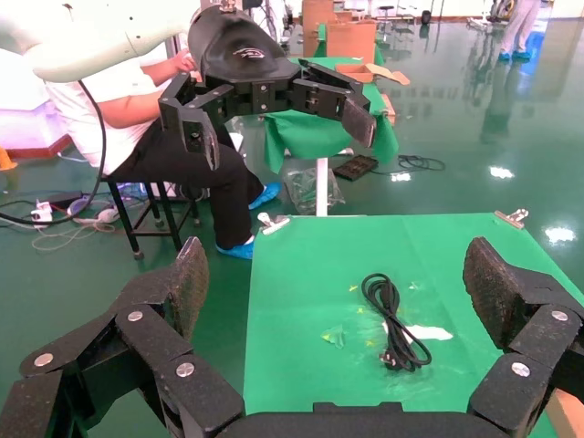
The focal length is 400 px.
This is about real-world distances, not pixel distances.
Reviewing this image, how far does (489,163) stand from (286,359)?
2.804 m

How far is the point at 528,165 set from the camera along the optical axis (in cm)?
284.4

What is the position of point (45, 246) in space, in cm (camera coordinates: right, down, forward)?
(-137.4, 15.6, 226.0)

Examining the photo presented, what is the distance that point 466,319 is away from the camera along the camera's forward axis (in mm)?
652

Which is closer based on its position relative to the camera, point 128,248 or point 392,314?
point 392,314

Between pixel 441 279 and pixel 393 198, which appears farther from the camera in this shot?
pixel 393 198

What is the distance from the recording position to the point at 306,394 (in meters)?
0.558

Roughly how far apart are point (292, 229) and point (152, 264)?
1439mm

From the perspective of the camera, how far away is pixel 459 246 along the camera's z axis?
821 millimetres

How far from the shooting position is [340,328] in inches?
25.69

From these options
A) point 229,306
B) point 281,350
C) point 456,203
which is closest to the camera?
point 281,350

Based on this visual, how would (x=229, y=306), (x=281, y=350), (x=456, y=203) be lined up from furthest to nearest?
(x=456, y=203) > (x=229, y=306) > (x=281, y=350)

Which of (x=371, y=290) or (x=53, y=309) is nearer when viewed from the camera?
(x=371, y=290)

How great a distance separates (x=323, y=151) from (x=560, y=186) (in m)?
1.785

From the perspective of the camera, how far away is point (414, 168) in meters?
2.909

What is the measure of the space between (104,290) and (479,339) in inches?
71.41

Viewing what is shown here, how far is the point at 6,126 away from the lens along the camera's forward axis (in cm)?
295.2

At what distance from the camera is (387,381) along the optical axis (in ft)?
1.860

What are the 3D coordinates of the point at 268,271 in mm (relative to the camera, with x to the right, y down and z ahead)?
(-44, 102, 773)

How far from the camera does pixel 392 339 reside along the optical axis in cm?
62.0

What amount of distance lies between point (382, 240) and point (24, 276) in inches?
78.34

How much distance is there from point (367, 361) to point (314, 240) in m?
0.311

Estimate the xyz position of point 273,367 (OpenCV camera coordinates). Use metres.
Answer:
(-0.028, 0.224, 0.598)
